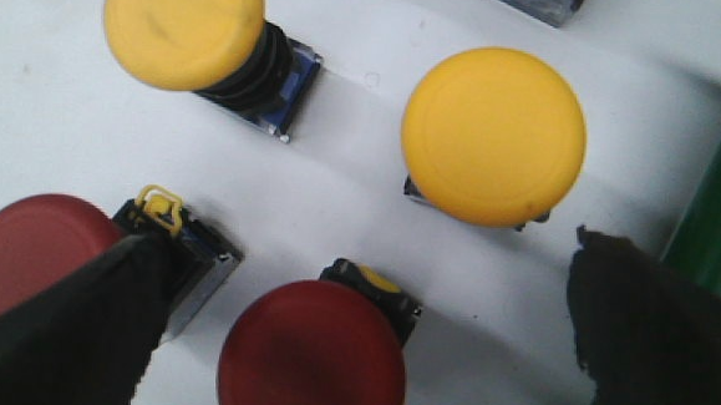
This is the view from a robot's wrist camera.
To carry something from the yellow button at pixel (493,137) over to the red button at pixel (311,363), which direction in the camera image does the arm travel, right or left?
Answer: left
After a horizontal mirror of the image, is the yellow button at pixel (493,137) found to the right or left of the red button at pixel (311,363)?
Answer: left
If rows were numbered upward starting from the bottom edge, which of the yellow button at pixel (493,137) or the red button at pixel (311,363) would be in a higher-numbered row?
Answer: the yellow button
